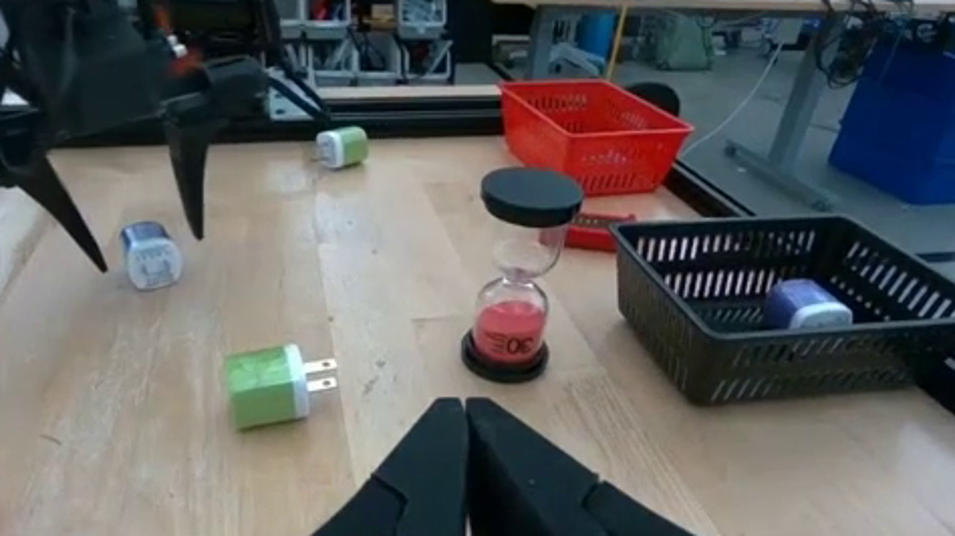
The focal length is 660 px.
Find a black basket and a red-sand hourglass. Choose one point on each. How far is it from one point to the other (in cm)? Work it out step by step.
Black basket: at (702, 269), depth ≈ 38.4 cm
Red-sand hourglass: at (530, 196), depth ≈ 28.6 cm
Offset across the image ≈ 12.4 cm
Depth offset = 38.4 - 28.6 = 9.8 cm
Distance = √(offset across the image² + depth offset²) = √(12.4² + 9.8²) = 15.8 cm
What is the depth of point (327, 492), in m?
0.27
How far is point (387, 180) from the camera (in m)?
0.54
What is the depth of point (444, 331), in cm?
36.6
